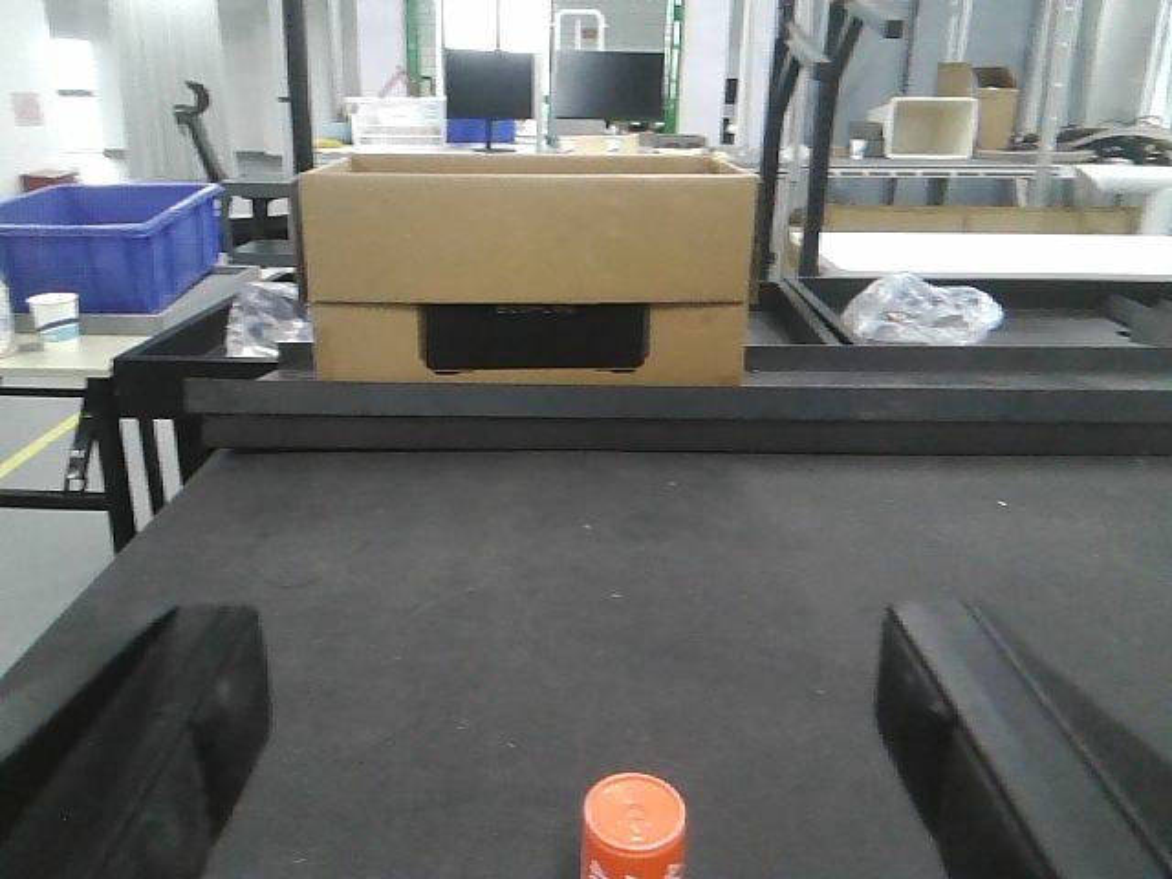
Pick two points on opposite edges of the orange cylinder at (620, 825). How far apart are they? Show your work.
Actual size ≈ 4.5 cm
Opposite edges: (583, 825), (685, 825)
Apparent size = 685 - 583 = 102 px
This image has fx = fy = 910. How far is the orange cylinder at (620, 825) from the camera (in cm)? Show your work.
Distance = focal length · actual size / apparent size = 910 · 4.5 / 102 = 40.1 cm
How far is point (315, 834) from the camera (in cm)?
49.5
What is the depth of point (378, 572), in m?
0.746
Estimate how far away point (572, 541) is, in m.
0.794
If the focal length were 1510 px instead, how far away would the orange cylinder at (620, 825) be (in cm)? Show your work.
Distance = focal length · actual size / apparent size = 1510 · 4.5 / 102 = 66.6 cm
